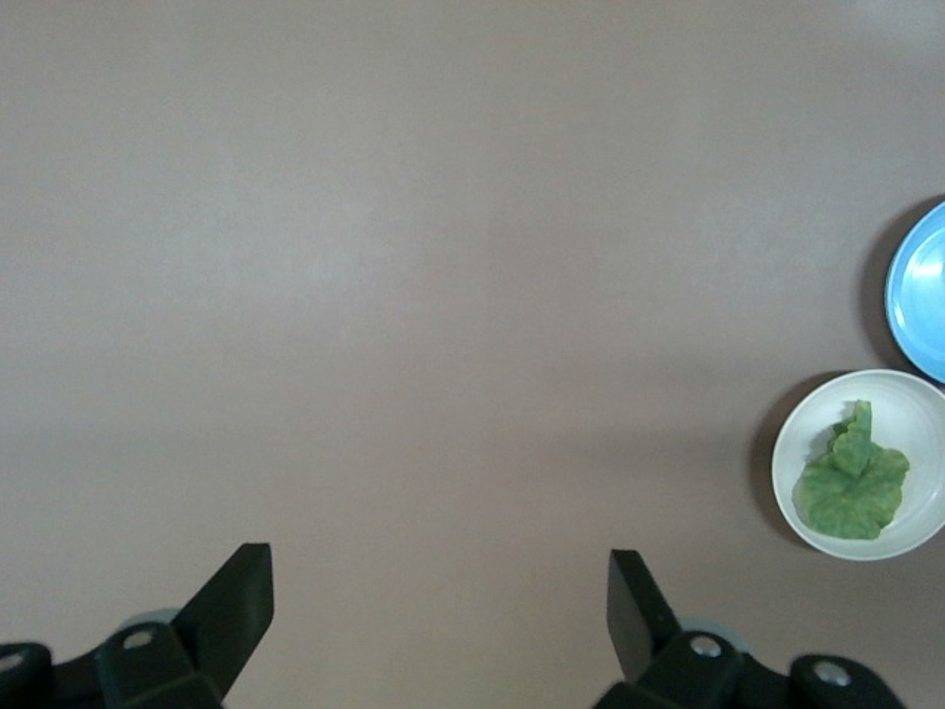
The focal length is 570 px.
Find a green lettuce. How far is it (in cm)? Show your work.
Pixel: (848, 494)
Edges: (824, 453), (898, 506)
Span in the image = √((898 − 824)² + (506 − 453)²) = 91 px
Physical span ≈ 9.5 cm
Depth = focal length × physical span ÷ span in the image = 570 × 9.5 ÷ 91 = 59.5 cm
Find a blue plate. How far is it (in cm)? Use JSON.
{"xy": [917, 272], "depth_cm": 56.5}
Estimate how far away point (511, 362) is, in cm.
59.4
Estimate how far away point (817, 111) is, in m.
0.56
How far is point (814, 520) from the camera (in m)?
0.59
